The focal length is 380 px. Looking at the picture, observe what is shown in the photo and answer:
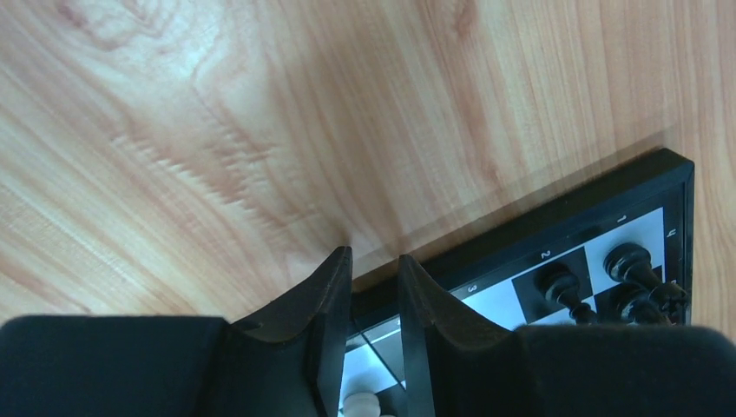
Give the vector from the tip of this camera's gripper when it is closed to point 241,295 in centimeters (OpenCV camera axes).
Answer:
(-5.4, 1.6, 0.4)

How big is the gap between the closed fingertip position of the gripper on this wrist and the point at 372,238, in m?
0.008

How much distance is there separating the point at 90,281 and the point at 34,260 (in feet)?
0.060

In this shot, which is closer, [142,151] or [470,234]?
[142,151]

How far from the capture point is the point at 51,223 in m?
0.125

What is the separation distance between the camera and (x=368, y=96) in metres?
0.121

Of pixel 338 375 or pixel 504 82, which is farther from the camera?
pixel 504 82

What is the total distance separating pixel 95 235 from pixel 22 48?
0.060 m

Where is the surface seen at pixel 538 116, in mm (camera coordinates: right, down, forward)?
(59, -34, 134)

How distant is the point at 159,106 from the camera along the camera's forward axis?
0.112 meters

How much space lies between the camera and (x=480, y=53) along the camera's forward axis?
119mm

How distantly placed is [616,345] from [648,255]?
0.485 feet

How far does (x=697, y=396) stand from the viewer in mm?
30

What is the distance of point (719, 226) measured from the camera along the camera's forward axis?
179 millimetres

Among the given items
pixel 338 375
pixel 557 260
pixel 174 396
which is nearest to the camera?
pixel 174 396

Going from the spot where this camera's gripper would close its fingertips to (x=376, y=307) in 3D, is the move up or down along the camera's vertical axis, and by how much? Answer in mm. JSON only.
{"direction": "down", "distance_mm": 20}

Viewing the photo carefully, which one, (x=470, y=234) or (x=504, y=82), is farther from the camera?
(x=470, y=234)

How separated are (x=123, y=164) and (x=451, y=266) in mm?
122

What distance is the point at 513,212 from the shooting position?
15.4cm

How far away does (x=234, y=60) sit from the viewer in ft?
0.357

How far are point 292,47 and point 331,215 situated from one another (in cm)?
5.9

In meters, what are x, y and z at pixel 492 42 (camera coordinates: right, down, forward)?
(0.037, -0.054, 0.118)

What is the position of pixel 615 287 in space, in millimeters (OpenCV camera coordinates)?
(106, 33, 163)

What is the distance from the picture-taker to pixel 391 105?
0.124m

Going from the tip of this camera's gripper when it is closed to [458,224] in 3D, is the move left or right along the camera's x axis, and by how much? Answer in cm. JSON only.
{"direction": "right", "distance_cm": 3.5}

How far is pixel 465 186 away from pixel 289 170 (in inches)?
2.60

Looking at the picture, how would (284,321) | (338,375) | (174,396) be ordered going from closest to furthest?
(174,396) < (284,321) < (338,375)
